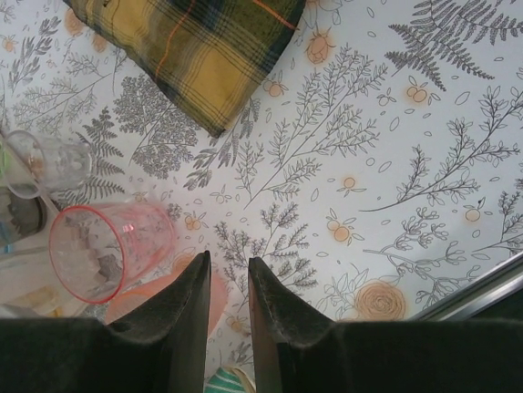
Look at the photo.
Prompt: How far does the cloth at pixel [208, 50] sit to either side of the jaws? I need it in cm. Count left as positive.
Response: 2.0

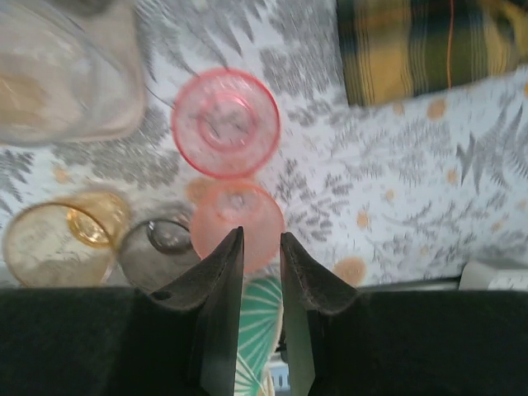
Prompt: How far does the cloth at pixel [406, 49] sit to either side of the jaws? I need it in cm. Count left as positive.
Response: -13.9

